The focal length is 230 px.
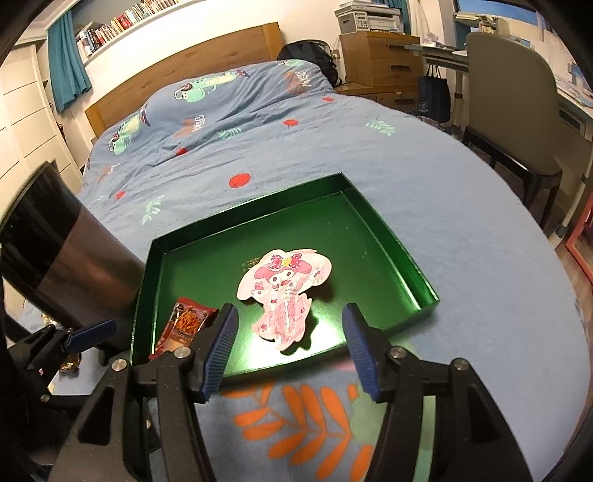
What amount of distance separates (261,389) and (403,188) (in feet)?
1.006

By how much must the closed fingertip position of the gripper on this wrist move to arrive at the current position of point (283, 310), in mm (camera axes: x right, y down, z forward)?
(-7, 20, 74)

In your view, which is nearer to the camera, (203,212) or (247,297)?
(247,297)

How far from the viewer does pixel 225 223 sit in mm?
315

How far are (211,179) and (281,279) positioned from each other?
30.7 cm

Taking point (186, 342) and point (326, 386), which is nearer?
point (326, 386)

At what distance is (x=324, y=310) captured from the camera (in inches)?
8.29

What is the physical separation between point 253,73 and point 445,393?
120.0 centimetres

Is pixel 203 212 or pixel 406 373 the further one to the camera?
pixel 203 212

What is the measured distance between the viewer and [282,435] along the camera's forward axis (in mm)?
137

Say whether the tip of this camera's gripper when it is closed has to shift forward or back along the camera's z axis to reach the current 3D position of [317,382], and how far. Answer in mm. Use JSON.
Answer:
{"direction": "forward", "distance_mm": 33}

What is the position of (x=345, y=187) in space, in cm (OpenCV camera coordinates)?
(7.6, -8.4, 30.0)

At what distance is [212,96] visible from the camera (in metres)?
0.831

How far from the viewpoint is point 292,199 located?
315 mm

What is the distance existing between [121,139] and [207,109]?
57.7cm

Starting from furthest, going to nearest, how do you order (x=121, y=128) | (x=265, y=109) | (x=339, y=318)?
(x=121, y=128) → (x=265, y=109) → (x=339, y=318)

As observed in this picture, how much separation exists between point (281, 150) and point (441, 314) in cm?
41.7

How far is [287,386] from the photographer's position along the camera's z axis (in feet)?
0.540

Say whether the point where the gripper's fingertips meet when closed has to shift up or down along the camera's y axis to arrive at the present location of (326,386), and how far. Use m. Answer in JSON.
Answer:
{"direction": "down", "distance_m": 0.074}

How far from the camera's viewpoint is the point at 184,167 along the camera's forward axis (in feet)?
1.725

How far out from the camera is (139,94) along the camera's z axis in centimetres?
107.2

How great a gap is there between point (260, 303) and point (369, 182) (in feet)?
0.760

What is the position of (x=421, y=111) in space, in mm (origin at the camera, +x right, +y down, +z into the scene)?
(859, -897, 1103)

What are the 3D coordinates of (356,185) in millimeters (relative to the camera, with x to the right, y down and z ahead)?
(98, -93, 317)

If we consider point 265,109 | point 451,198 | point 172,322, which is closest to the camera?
point 172,322

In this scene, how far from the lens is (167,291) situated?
10.59 inches

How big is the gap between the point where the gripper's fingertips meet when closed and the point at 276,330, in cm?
7.6
